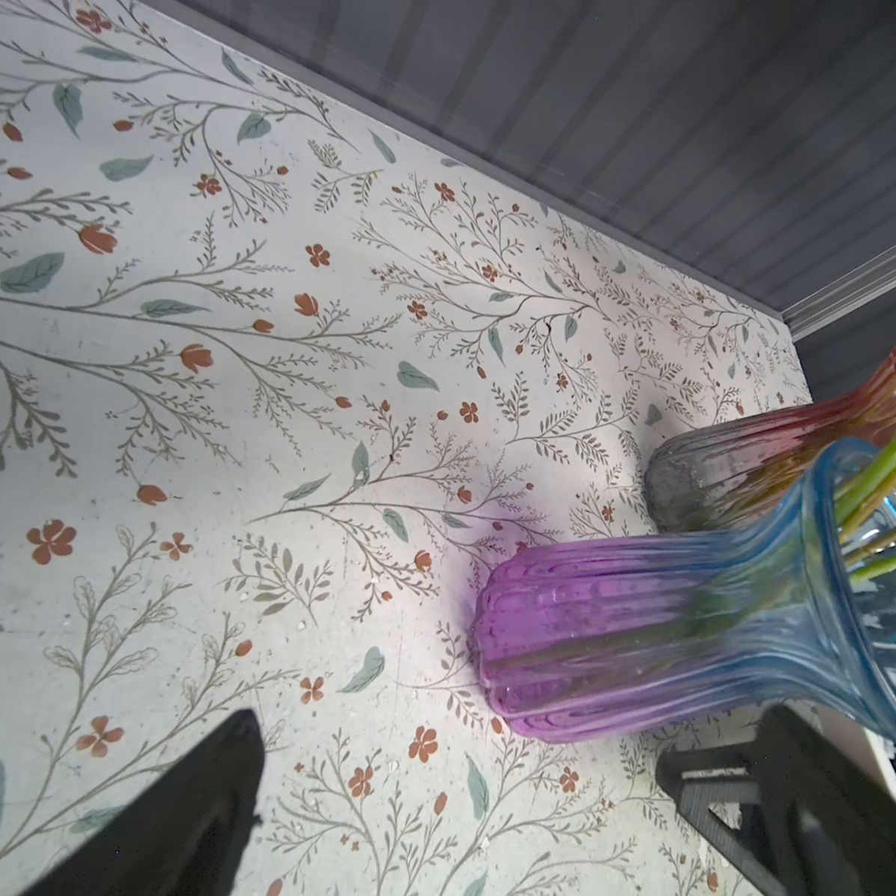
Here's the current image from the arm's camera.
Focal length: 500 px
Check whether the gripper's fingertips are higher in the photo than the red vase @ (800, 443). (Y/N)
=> N
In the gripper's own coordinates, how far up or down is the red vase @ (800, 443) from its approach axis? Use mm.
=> down by 71
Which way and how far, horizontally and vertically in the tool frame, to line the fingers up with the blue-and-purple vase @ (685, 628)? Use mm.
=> right by 74; down by 66
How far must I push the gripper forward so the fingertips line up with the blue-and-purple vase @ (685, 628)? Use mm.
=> 91
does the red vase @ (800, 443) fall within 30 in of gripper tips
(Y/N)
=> Y
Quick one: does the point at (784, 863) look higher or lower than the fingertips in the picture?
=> lower
